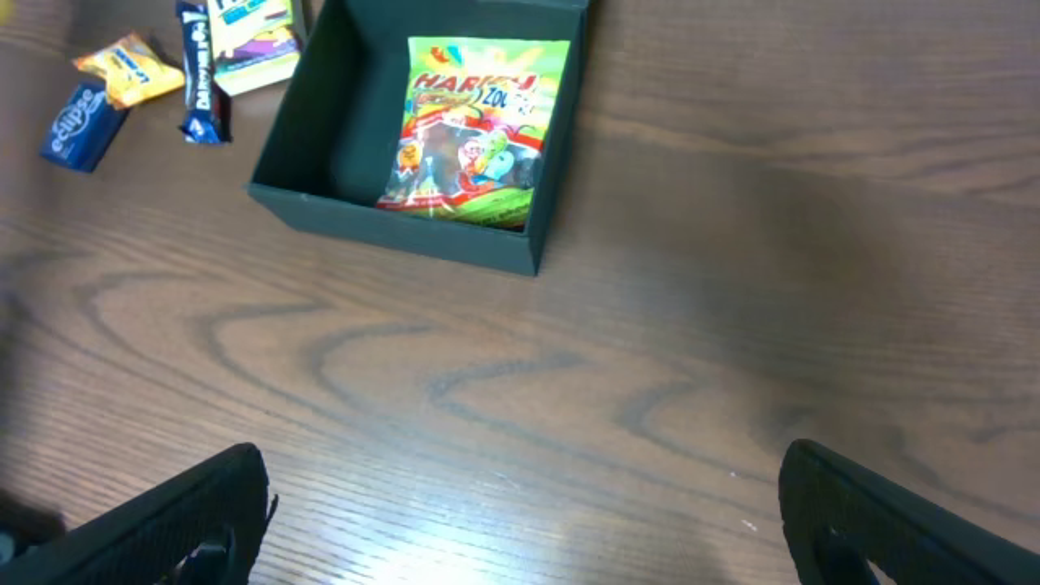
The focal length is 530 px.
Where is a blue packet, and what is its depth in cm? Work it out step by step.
Position in the image: (88, 121)
Edges: (61, 164), (104, 95)
Size in pixels = sqrt((104 - 61)^2 + (164 - 95)^2) = 81 px
Actual size: about 7.0 cm
Distance from the camera = focal length * actual size / size in pixels = 530 * 7.0 / 81 = 45.8 cm
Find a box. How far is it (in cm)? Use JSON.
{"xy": [327, 156], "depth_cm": 44.0}
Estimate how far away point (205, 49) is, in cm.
45.5
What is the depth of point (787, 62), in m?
0.434
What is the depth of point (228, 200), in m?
0.440
